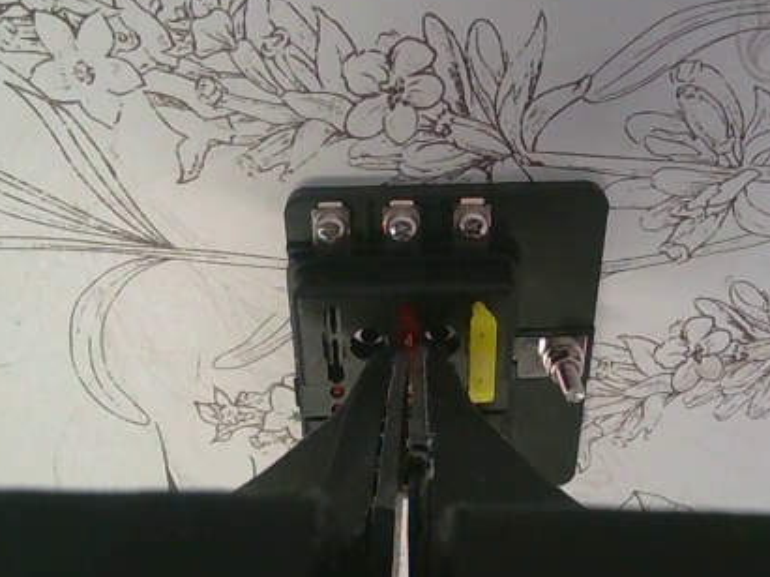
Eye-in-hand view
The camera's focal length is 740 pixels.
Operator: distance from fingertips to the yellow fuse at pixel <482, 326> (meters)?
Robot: 0.023 m
